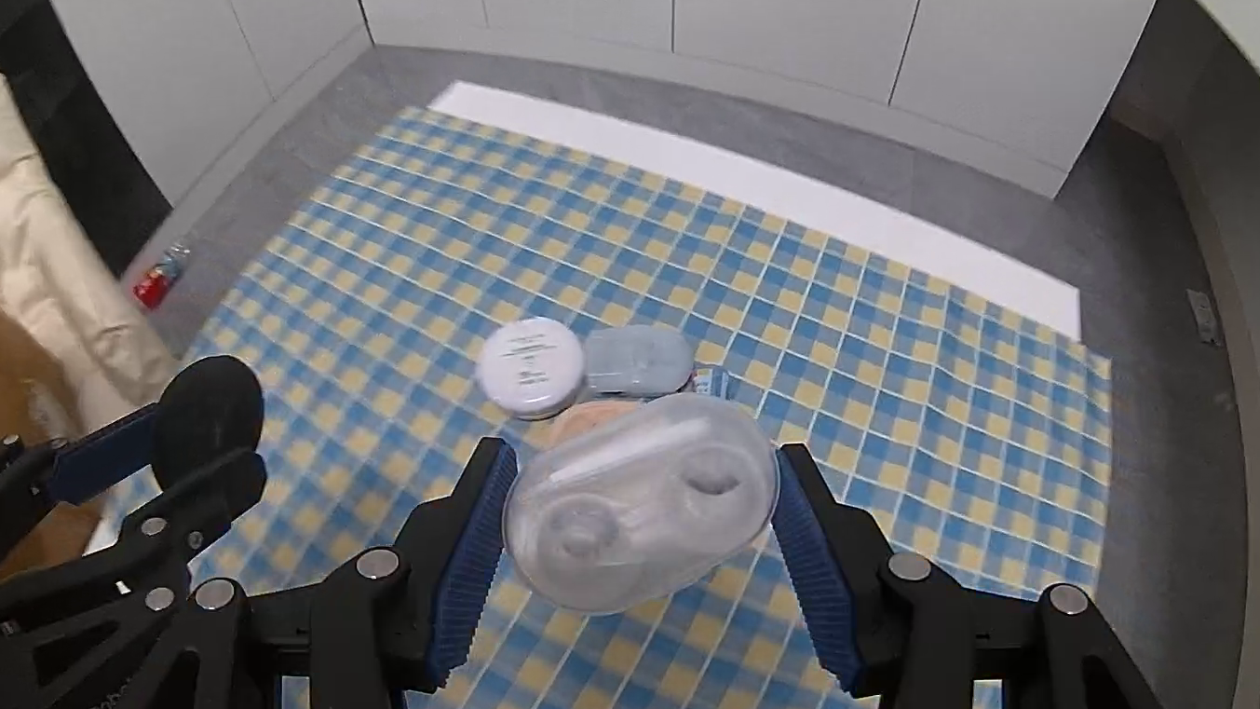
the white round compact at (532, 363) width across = 2.2 in.
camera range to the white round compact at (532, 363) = 11.6 in.
